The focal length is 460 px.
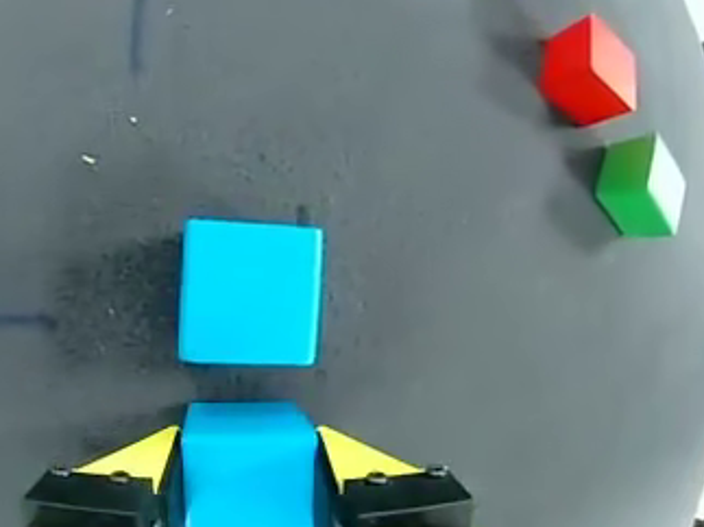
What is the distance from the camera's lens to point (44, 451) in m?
0.100

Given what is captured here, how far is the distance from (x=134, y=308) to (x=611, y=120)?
215 mm

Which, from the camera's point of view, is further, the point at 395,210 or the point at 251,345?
the point at 395,210

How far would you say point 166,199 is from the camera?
0.378 ft

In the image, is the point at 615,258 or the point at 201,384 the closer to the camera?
the point at 201,384

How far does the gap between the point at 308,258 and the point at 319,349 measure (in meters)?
0.041

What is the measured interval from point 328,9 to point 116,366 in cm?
12.8

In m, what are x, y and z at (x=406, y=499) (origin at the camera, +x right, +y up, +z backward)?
(0.011, -0.041, -0.073)

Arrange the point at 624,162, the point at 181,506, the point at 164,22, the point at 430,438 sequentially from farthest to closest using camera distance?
1. the point at 624,162
2. the point at 430,438
3. the point at 164,22
4. the point at 181,506

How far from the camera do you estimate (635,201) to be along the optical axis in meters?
0.161

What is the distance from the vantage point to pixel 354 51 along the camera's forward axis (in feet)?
0.451

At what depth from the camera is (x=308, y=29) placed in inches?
5.20

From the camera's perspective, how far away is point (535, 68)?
0.553ft

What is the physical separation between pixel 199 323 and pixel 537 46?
0.174m

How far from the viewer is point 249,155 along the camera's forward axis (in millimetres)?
124

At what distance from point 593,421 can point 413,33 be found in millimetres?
175

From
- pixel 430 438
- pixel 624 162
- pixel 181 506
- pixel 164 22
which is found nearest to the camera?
pixel 181 506

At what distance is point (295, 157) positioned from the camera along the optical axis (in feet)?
0.423

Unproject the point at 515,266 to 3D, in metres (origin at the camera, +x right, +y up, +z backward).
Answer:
(0.059, -0.001, -0.159)

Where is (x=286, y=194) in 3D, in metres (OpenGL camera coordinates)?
(-0.018, 0.019, -0.128)

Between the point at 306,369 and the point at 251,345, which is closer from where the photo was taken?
the point at 251,345

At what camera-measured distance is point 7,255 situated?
0.098m

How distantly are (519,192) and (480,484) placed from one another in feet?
0.350
